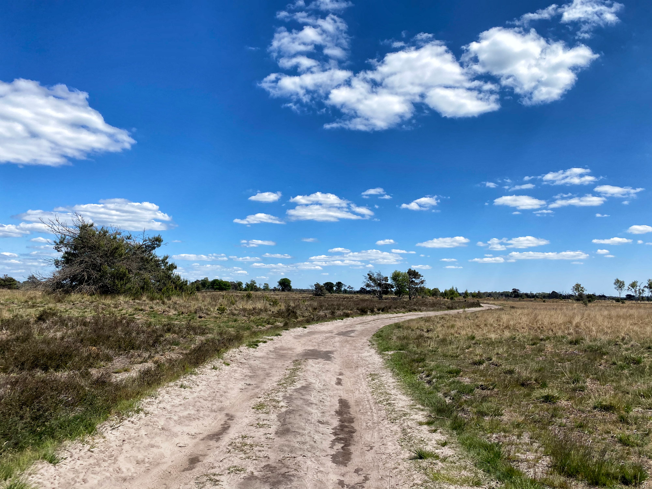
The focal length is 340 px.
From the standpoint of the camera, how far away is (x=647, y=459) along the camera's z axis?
6.38m

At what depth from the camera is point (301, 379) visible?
12789 millimetres

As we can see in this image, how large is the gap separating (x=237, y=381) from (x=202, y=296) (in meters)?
36.2

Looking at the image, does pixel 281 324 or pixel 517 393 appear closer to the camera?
pixel 517 393

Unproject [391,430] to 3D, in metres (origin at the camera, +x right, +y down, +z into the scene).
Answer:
(1.64, 4.68, 8.62)

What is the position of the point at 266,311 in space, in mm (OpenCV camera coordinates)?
(-6073, 6805, 35000)

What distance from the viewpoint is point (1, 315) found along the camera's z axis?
19141mm

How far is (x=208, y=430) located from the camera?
324 inches

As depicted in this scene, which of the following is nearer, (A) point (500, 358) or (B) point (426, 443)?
(B) point (426, 443)

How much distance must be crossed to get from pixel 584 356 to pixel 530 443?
989 cm

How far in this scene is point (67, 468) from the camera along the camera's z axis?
5832mm

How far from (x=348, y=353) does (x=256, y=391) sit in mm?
8369

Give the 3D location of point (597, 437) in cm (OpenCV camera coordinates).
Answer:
(587, 418, 741)

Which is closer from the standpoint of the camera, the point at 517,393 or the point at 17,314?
the point at 517,393

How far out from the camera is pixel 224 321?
26656mm

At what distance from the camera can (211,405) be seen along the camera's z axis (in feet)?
32.3

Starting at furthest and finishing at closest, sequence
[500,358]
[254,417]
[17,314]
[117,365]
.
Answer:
1. [17,314]
2. [500,358]
3. [117,365]
4. [254,417]

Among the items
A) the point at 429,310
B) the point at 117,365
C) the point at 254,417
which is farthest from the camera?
the point at 429,310

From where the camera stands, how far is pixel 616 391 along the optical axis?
33.0 feet

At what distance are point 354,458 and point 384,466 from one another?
2.18ft

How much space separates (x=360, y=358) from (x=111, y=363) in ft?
36.4

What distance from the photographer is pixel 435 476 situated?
6.21 meters

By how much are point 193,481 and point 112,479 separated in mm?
1344
